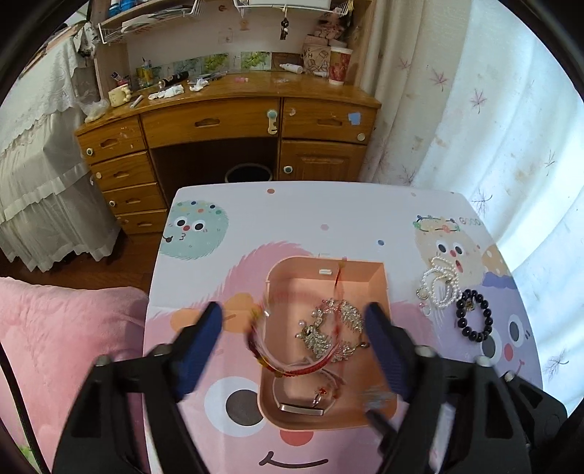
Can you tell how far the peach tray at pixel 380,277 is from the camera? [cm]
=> I'd estimate 24.6 cm.
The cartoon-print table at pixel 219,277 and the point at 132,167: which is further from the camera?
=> The point at 132,167 is the farther one.
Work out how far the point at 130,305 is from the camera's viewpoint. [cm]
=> It's roughly 40.3 cm from the lens.
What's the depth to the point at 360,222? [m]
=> Its depth is about 0.349 m.
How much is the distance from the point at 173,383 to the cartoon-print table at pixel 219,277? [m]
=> Around 0.217 m.
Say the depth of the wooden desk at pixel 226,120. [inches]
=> The wooden desk at pixel 226,120 sits about 25.0 in away.
